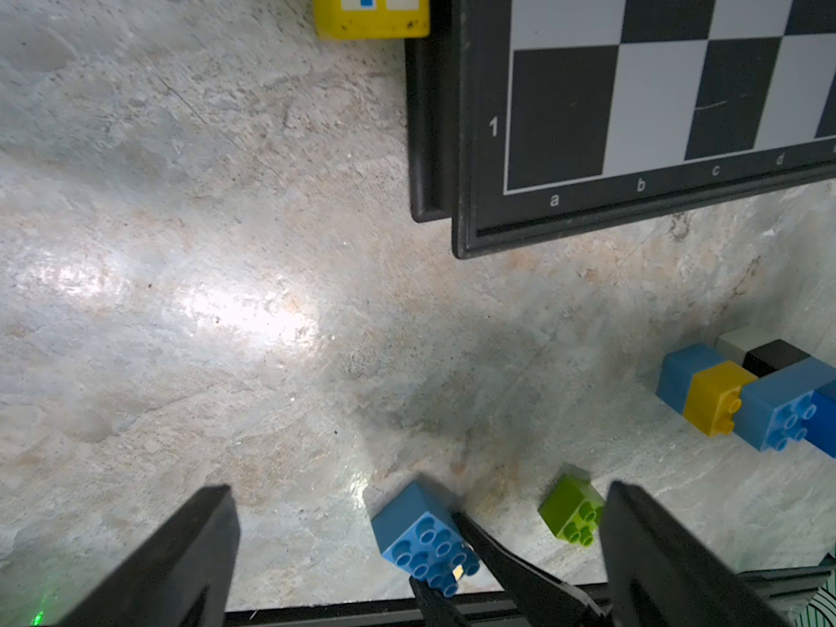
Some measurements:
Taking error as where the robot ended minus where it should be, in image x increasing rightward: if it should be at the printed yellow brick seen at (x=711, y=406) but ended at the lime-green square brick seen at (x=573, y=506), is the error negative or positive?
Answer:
Negative.
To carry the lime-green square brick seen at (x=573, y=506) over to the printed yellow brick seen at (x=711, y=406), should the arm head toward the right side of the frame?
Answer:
Yes.
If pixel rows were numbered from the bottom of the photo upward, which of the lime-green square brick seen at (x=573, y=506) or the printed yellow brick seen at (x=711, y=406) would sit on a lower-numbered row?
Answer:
The lime-green square brick.
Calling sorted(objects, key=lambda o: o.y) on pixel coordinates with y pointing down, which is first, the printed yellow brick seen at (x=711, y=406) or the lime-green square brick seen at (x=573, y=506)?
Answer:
The printed yellow brick.
